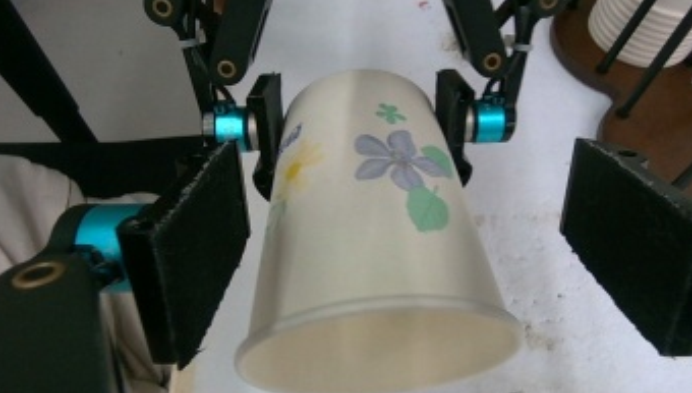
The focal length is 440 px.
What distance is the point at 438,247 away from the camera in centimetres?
9.2

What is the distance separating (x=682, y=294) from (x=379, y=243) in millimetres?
53

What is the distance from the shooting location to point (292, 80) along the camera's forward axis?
31.5 centimetres

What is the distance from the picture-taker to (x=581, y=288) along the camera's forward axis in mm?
237

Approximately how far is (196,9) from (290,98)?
181mm

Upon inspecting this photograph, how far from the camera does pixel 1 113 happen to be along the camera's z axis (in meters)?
1.202

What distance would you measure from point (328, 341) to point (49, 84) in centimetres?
55.0

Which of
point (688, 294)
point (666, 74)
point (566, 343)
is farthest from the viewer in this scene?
point (666, 74)

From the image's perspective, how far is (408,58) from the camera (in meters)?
0.320

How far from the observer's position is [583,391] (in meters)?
0.213

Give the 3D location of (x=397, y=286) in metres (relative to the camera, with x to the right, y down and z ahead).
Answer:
(0.010, 0.017, 0.084)

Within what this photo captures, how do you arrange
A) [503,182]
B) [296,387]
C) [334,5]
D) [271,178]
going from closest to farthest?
[296,387] → [271,178] → [503,182] → [334,5]

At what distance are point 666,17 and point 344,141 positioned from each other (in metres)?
0.261

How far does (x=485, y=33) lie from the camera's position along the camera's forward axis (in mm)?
131

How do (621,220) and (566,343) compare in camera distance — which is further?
(566,343)

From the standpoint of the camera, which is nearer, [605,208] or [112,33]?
[605,208]

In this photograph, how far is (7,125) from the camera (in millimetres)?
1180

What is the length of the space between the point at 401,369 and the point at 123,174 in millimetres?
493

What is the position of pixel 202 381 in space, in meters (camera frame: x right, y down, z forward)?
(-0.072, 0.093, 0.227)

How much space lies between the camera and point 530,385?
21.6cm

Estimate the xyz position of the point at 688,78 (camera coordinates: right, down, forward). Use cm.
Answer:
(23.7, -8.1, 28.9)

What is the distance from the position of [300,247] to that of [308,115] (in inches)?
1.90
